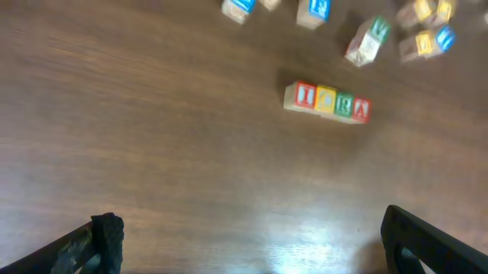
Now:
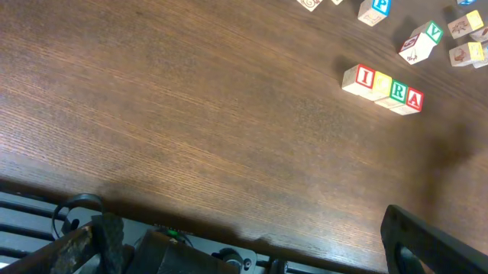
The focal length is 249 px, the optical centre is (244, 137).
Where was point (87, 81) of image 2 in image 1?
out of view
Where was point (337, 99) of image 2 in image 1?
[279, 121]
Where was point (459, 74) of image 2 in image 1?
[409, 68]
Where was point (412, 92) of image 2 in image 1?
[357, 104]
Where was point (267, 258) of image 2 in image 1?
out of view
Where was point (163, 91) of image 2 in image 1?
[72, 151]
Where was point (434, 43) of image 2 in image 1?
[380, 42]
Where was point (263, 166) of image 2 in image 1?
[204, 209]
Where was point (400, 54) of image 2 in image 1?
[346, 57]
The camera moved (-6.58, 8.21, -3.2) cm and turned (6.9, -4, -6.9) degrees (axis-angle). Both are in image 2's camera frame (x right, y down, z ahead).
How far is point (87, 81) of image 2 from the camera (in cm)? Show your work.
Match in image 1: out of view, so can't triangulate
Estimated depth ≈ 27.7 cm
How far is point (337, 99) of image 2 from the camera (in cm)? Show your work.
Match in image 1: (279, 121)
Lens distortion: small
Corrected for the turn = (279, 121) rotated by (-6.9, 4, 6.9) degrees = (297, 156)
Shift in y = 156 - 99 = 57 px
Pixels from centre = 156 - 137 = 19 px
Depth = (focal length * move down - pixels from centre * move ahead) / shift = (249 * 8.21 - 19 * (-3.2)) / 57 = (2044.29 - (-60.8)) / 57 = 2105.09 / 57 = 36.9 cm
